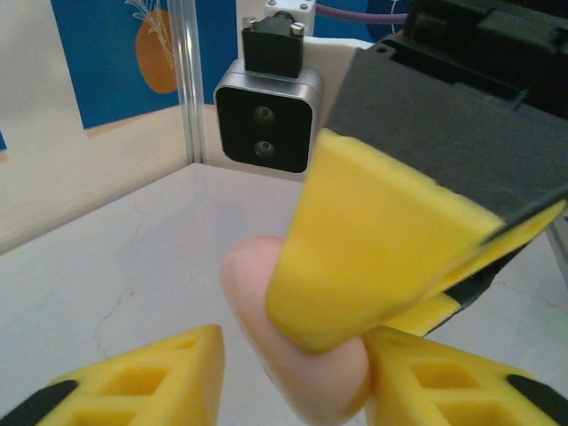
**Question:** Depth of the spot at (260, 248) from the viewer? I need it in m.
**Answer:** Close to 0.082 m.

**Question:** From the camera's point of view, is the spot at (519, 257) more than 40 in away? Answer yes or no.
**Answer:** no

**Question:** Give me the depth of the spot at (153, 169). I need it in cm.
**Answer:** The depth is 76.3 cm.

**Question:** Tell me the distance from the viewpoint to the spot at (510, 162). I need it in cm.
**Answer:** 6.3 cm, roughly.

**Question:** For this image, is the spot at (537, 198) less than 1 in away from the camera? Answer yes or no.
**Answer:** no

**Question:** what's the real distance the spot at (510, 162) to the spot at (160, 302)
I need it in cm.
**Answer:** Roughly 40.2 cm in a straight line.

